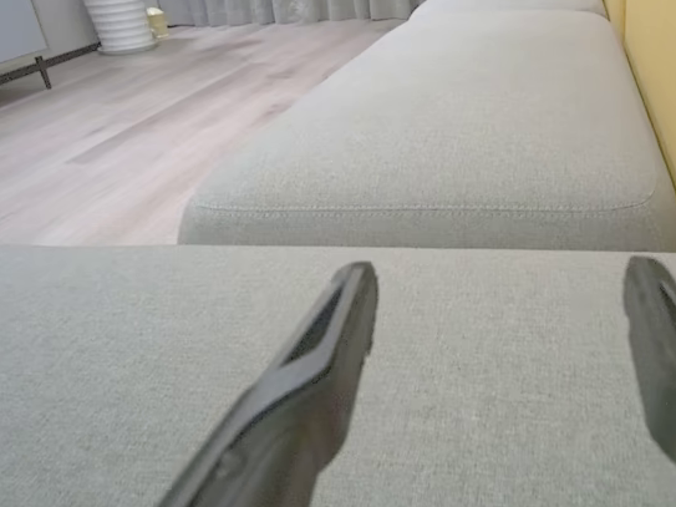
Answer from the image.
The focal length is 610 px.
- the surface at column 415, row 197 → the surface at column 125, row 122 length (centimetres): 194
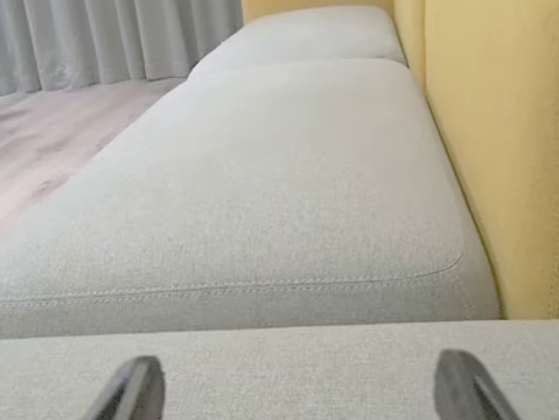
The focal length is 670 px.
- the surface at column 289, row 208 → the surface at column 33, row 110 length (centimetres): 307
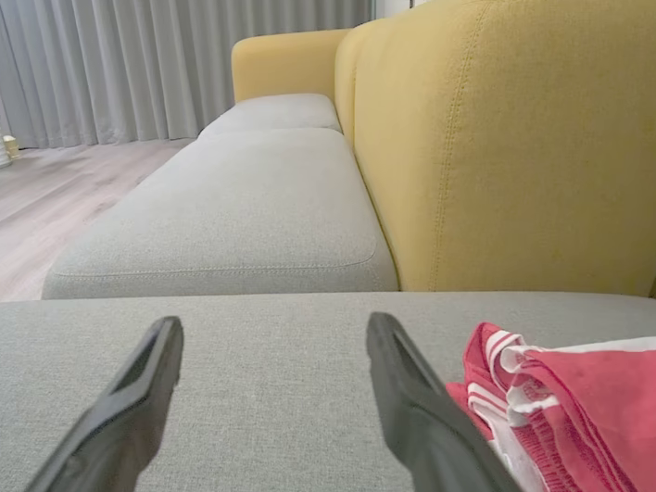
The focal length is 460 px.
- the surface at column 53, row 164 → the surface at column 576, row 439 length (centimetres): 367
